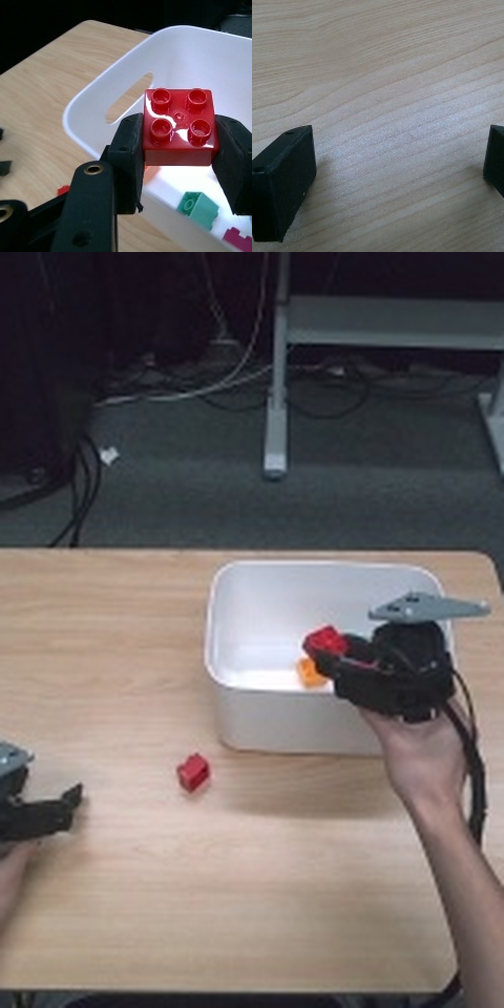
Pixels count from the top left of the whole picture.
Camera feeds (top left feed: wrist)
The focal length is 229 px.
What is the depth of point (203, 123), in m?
0.097
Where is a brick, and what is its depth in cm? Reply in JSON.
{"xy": [179, 126], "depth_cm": 10.0}
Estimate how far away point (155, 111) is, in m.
0.105
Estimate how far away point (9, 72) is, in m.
0.514
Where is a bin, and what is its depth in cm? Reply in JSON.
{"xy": [96, 105], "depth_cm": 22.2}
